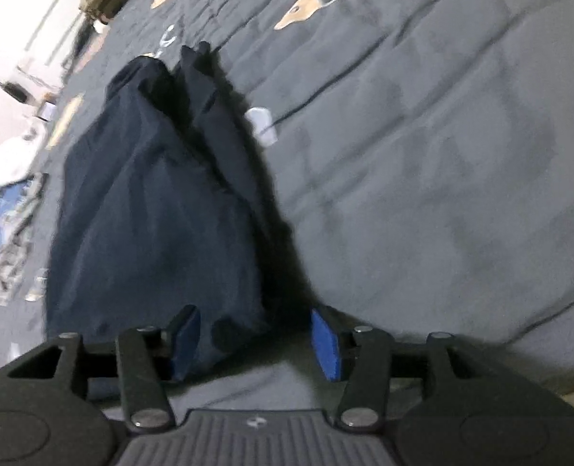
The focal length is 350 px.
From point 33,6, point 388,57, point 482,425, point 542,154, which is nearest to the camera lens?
point 482,425

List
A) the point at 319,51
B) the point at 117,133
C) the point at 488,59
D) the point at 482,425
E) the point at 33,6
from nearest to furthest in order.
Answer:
1. the point at 482,425
2. the point at 488,59
3. the point at 319,51
4. the point at 117,133
5. the point at 33,6

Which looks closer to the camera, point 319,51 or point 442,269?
point 442,269

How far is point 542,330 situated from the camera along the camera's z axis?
0.096m

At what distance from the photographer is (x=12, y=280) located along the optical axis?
1.915 ft

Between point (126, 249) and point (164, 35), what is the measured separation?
1.468 ft

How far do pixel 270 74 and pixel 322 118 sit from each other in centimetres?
8.3

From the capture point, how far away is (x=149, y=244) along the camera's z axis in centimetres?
20.4

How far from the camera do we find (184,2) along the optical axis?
52.4cm

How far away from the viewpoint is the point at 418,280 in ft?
0.436

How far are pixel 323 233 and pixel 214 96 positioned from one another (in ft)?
0.445

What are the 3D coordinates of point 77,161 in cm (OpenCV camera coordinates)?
(-22.4, -7.7, 33.1)

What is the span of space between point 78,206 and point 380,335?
29.1cm

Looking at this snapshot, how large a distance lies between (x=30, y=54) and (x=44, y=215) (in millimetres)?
1620

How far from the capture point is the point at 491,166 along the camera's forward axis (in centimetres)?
12.5

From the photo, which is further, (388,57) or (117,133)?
(117,133)

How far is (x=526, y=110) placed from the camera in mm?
119

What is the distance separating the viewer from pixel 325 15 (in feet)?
0.757

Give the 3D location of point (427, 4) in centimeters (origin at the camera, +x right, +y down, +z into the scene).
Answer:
(8.7, -13.5, 16.9)

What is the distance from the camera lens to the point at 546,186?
10.8 cm

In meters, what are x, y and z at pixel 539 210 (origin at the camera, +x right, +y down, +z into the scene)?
(0.095, -0.008, 0.108)

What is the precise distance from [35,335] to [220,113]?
17.14 inches

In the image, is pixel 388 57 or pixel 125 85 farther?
pixel 125 85
